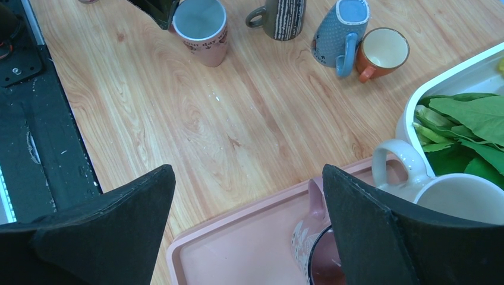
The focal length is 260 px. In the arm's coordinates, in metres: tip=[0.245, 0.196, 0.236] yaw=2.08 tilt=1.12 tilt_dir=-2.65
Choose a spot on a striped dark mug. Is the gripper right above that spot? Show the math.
Striped dark mug: at (286, 18)
Spot straight below the gripper: (243, 191)
Gap right in the picture ≈ 0.062 m
Gap up in the picture ≈ 0.241 m
Picture right, in the arm's axes = (cos(yaw), sin(yaw)) = (cos(2.08), sin(2.08)) = (-0.487, 0.873)
Picture up, in the arm's axes = (-sin(yaw), cos(yaw)) = (-0.873, -0.487)
Move = gap right · picture right + gap up · picture up = 0.062 · (-0.487, 0.873) + 0.241 · (-0.873, -0.487) = (-0.241, -0.063) m
New position = tip + move = (0.245, 0.196) + (-0.241, -0.063) = (0.004, 0.133) m
Length of the move = √((-0.241)² + (-0.063)²) = 0.249 m
Lined up (within 0.02 m)? 0.249 ≥ 0.02, so no
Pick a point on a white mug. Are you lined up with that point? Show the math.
White mug: at (451, 195)
Spot straight below the gripper: (243, 191)
Gap right in the picture ≈ 0.203 m
Gap up in the picture ≈ -0.012 m
Picture right, in the arm's axes = (cos(yaw), sin(yaw)) = (cos(2.08), sin(2.08)) = (-0.487, 0.873)
Picture up, in the arm's axes = (-sin(yaw), cos(yaw)) = (-0.873, -0.487)
Move = gap right · picture right + gap up · picture up = 0.203 · (-0.487, 0.873) + (-0.012) · (-0.873, -0.487) = (-0.088, 0.183) m
New position = tip + move = (0.245, 0.196) + (-0.088, 0.183) = (0.157, 0.379) m
Length of the move = √((-0.088)² + 0.183²) = 0.203 m
Lined up (within 0.02 m)? 0.203 ≥ 0.02, so no
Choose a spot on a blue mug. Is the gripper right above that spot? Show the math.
Blue mug: at (347, 30)
Spot straight below the gripper: (243, 191)
Gap right in the picture ≈ 0.135 m
Gap up in the picture ≈ 0.198 m
Picture right, in the arm's axes = (cos(yaw), sin(yaw)) = (cos(2.08), sin(2.08)) = (-0.487, 0.873)
Picture up, in the arm's axes = (-sin(yaw), cos(yaw)) = (-0.873, -0.487)
Move = gap right · picture right + gap up · picture up = 0.135 · (-0.487, 0.873) + 0.198 · (-0.873, -0.487) = (-0.239, 0.021) m
New position = tip + move = (0.245, 0.196) + (-0.239, 0.021) = (0.006, 0.217) m
Length of the move = √((-0.239)² + 0.021²) = 0.240 m
Lined up (within 0.02 m)? 0.240 ≥ 0.02, so no
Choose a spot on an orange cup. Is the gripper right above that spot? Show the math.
Orange cup: at (383, 51)
Spot straight below the gripper: (243, 191)
Gap right in the picture ≈ 0.194 m
Gap up in the picture ≈ 0.185 m
Picture right, in the arm's axes = (cos(yaw), sin(yaw)) = (cos(2.08), sin(2.08)) = (-0.487, 0.873)
Picture up, in the arm's axes = (-sin(yaw), cos(yaw)) = (-0.873, -0.487)
Move = gap right · picture right + gap up · picture up = 0.194 · (-0.487, 0.873) + 0.185 · (-0.873, -0.487) = (-0.256, 0.079) m
New position = tip + move = (0.245, 0.196) + (-0.256, 0.079) = (-0.011, 0.275) m
Length of the move = √((-0.256)² + 0.079²) = 0.268 m
Lined up (within 0.02 m)? 0.268 ≥ 0.02, so no
